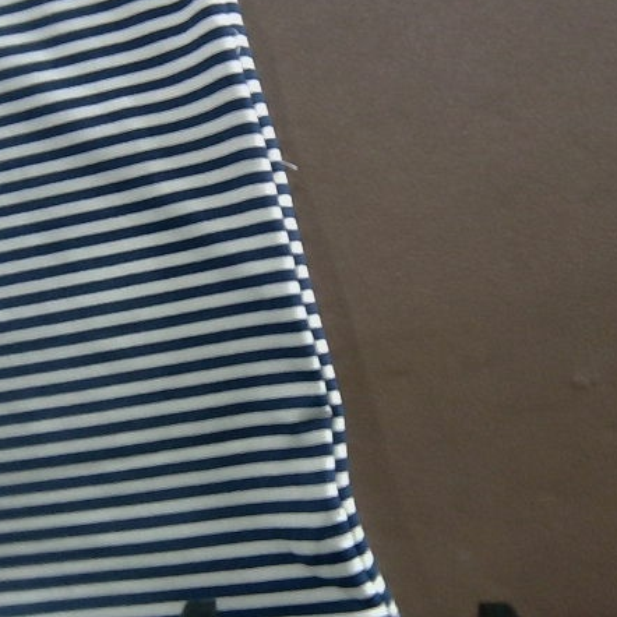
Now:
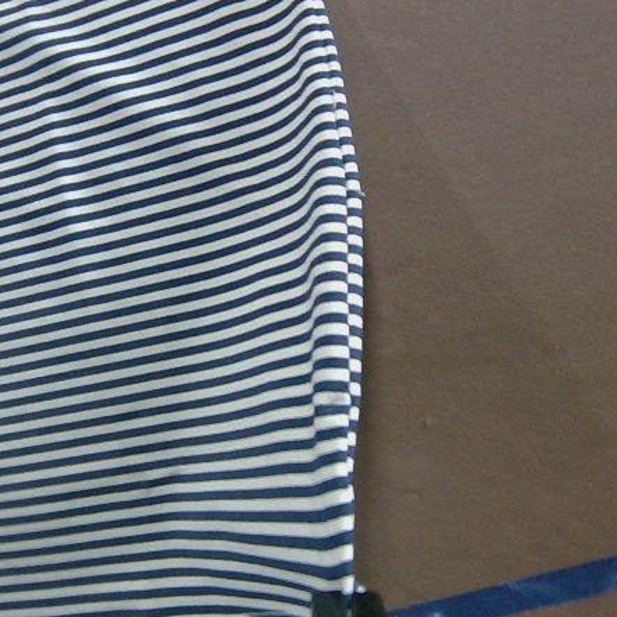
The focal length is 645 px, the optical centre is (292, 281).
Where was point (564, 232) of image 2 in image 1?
[498, 214]
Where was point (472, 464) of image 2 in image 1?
[371, 508]
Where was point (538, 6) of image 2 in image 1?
out of view
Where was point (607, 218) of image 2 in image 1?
[552, 199]
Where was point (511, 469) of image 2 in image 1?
[420, 516]
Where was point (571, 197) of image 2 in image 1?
[508, 170]
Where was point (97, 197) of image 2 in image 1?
out of view
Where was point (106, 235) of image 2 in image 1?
out of view
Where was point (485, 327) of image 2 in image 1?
[394, 332]
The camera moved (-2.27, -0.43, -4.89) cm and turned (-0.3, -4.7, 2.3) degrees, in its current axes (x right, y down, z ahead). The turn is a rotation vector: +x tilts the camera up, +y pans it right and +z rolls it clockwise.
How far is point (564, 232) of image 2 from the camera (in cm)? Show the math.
In image 1: (498, 214)
Lens distortion: small
Without the rotation = (498, 214) rotated by (0.3, 4.7, -2.3) degrees = (555, 199)
Parallax in y = 199 − 232 = -33 px
Pixels from centre = 199 − 281 = -82 px
Depth = (focal length × move down − pixels from centre × move ahead) ÷ parallax = (645 × (-0.43) − (-82) × (-4.89)) ÷ (-33) = (-277.35 − 400.98) ÷ (-33) = -678.33 ÷ (-33) = 20.6 cm
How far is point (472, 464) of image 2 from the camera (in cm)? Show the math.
In image 1: (371, 508)
Lens distortion: small
Without the rotation = (371, 508) rotated by (0.3, 4.7, -2.3) degrees = (434, 503)
Parallax in y = 503 − 464 = 39 px
Pixels from centre = 503 − 281 = 222 px
Depth = (focal length × move down − pixels from centre × move ahead) ÷ parallax = (645 × (-0.43) − 222 × (-4.89)) ÷ 39 = (-277.35 − (-1085.58)) ÷ 39 = 808.23 ÷ 39 = 20.7 cm
